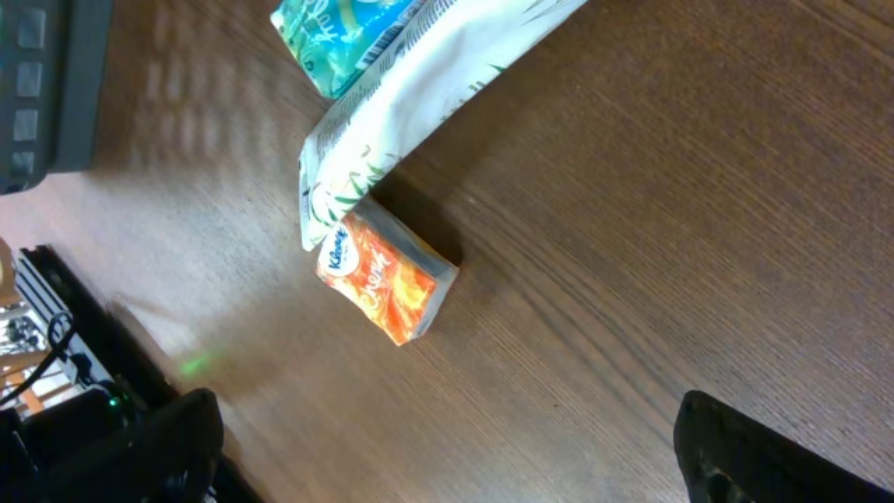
1. How far to go forward till I'm level with the packet at column 380, row 266 in m?
0.139 metres
2. The packet at column 380, row 266 sideways from the fingers: how far in m?
left by 0.033 metres
